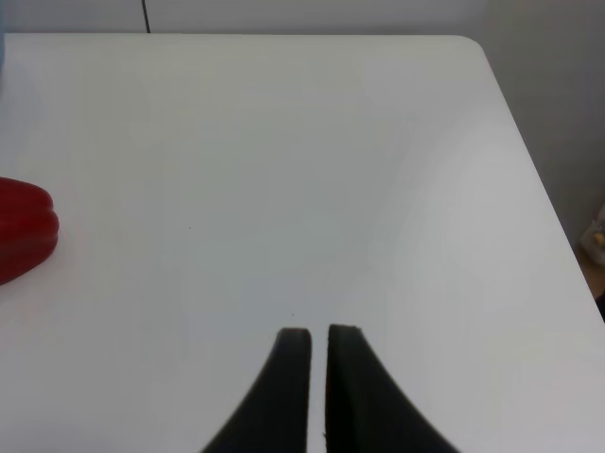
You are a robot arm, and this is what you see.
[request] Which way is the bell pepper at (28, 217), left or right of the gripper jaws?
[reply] Left.
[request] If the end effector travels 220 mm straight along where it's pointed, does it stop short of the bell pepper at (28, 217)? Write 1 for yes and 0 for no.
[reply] 1
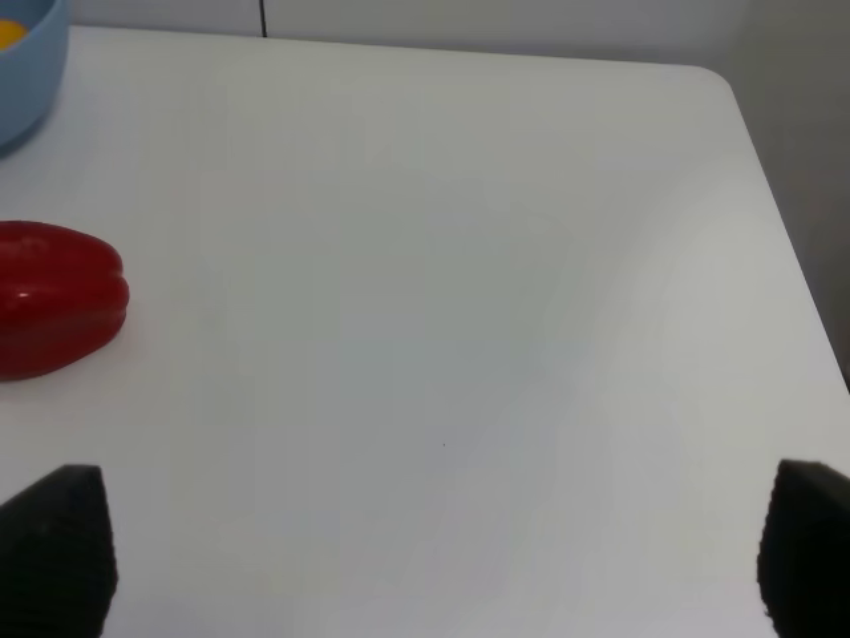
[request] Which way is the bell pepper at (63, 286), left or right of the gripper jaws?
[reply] Left.
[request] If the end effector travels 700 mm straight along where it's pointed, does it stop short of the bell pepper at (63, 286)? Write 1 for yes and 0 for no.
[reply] 0
